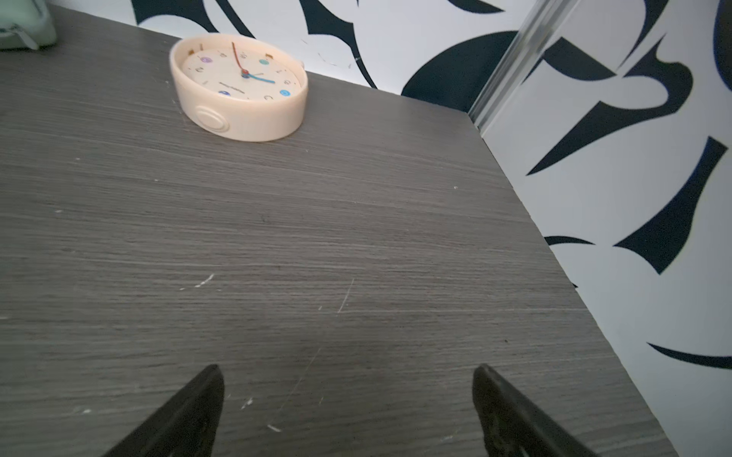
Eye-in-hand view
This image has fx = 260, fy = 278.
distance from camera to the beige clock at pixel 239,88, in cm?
22.3 centimeters
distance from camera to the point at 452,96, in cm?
44.8 centimeters
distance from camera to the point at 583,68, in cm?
32.0 centimeters
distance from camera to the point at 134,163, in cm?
19.4 centimeters
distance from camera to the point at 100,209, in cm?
16.7 centimeters
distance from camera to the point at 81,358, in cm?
12.3 centimeters
